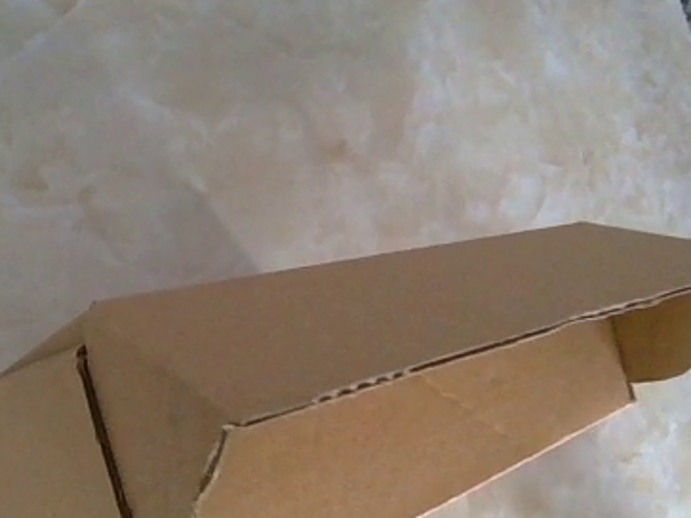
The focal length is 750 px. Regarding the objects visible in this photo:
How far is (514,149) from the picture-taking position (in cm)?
45.8

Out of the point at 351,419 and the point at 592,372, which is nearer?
the point at 351,419

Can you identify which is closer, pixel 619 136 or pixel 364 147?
pixel 364 147

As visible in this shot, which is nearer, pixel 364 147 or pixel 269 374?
pixel 269 374

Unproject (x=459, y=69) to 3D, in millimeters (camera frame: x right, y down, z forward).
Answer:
(63, -106, 442)

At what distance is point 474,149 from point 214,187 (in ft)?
0.57

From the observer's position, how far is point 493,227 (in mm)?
431

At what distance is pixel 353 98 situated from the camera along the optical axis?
386 millimetres

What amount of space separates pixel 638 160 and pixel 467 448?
41.6 cm

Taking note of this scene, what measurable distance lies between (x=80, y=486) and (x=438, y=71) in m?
0.34

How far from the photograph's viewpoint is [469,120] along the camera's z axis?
17.23 inches

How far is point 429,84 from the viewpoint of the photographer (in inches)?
16.67

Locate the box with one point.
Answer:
[374,406]

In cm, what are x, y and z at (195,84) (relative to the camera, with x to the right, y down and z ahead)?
(-6.6, -7.6, 32.9)

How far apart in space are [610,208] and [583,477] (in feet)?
0.57

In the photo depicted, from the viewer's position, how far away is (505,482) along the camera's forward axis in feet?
1.29

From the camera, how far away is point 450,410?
0.563 feet

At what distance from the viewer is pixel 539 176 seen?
1.532ft
